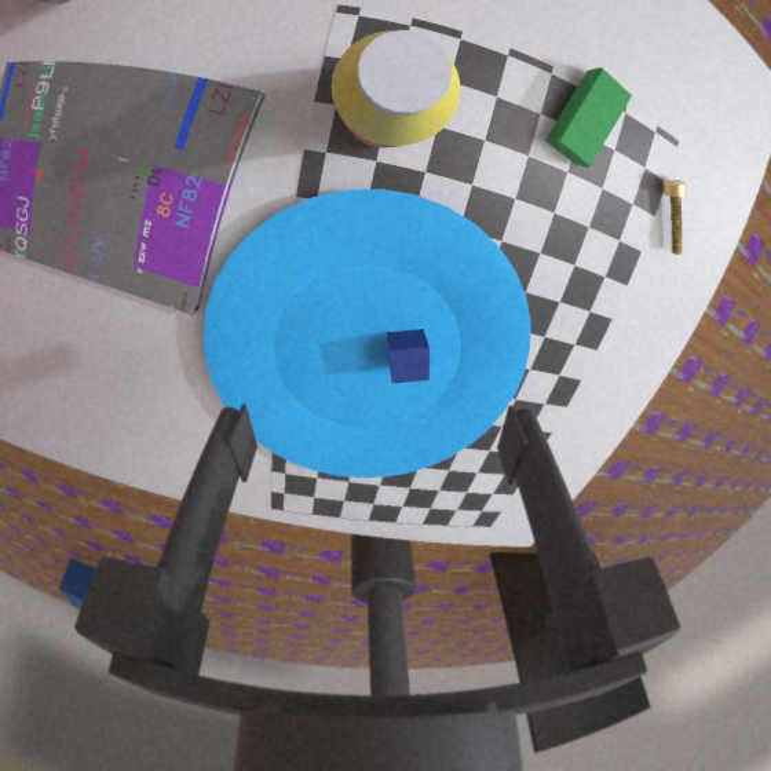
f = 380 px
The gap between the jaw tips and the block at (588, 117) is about 22.1 cm.
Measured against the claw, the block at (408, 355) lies right.
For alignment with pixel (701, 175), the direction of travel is right.
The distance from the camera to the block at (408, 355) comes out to 25.0 cm.
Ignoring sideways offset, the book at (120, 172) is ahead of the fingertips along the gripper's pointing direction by 12.5 cm.
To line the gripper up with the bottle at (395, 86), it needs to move 0.7 cm right.
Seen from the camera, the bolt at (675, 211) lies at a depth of 20.8 cm.
